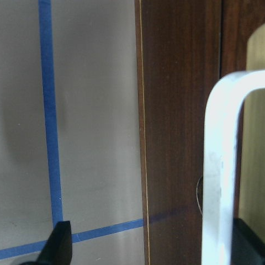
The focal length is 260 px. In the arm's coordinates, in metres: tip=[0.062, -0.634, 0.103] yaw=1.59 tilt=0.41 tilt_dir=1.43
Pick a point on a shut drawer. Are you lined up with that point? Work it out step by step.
Shut drawer: at (234, 33)
Going straight down, the gripper lands at: (98, 173)
Error right in the picture ≈ 0.042 m
Error up in the picture ≈ 0.112 m
Picture right, in the arm's axes = (cos(yaw), sin(yaw)) = (cos(1.59), sin(1.59)) = (-0.019, 1.000)
Picture up, in the arm's axes = (-sin(yaw), cos(yaw)) = (-1.000, -0.019)
Move = error right × picture right + error up × picture up = 0.042 × (-0.019, 1.000) + 0.112 × (-1.000, -0.019) = (-0.113, 0.040) m
Target = tip + move = (0.062, -0.634) + (-0.113, 0.040) = (-0.051, -0.594) m
Length of the move = √((-0.113)² + 0.040²) = 0.120 m
Lined up (within 0.02 m)? 0.120 ≥ 0.02, so no
